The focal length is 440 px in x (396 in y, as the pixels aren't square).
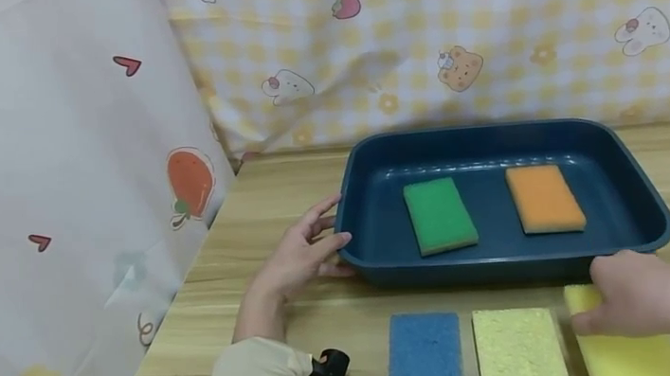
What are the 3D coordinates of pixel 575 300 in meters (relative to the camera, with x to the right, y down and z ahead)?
(0.213, 0.112, 0.383)

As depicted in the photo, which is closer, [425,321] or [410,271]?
[425,321]

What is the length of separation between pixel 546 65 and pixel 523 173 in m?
0.17

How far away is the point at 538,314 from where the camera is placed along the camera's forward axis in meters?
0.43

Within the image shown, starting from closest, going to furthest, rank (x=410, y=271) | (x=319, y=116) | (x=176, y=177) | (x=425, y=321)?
(x=425, y=321)
(x=410, y=271)
(x=176, y=177)
(x=319, y=116)

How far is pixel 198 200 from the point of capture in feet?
2.07

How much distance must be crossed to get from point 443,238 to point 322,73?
0.29 m

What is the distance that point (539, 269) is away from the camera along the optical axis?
17.97 inches

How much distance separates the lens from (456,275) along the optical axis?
47.9 cm

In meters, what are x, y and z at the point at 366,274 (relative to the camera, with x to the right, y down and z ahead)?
(0.037, 0.106, 0.508)

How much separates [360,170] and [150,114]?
28.1 centimetres

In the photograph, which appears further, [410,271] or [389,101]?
[389,101]

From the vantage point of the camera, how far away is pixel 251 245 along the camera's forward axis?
2.098ft

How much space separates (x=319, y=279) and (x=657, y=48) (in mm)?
547

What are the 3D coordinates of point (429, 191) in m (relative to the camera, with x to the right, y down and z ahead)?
(0.124, 0.005, 0.576)

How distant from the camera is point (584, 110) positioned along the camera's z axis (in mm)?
596

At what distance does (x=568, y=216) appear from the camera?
0.48 meters

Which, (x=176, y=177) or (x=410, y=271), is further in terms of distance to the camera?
(x=176, y=177)

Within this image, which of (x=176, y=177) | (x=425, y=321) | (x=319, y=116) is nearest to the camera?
(x=425, y=321)

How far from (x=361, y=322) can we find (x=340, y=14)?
39.9cm

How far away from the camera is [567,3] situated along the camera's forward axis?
485 millimetres

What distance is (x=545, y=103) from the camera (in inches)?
23.20

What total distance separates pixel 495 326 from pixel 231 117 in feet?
1.57
